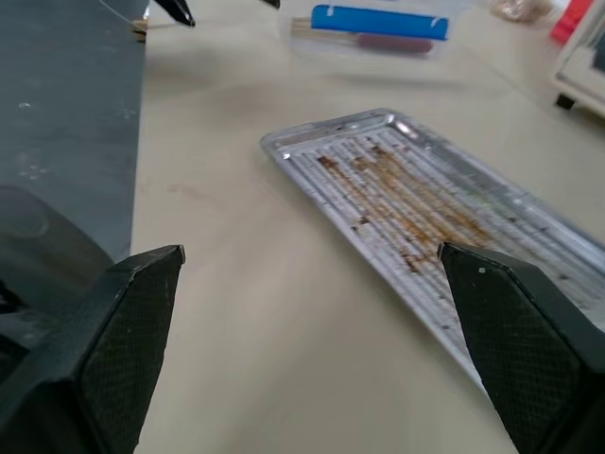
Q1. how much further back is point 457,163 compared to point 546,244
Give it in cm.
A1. 4.3

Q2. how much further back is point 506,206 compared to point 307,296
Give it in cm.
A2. 5.5

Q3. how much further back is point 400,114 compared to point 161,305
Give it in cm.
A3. 22.8

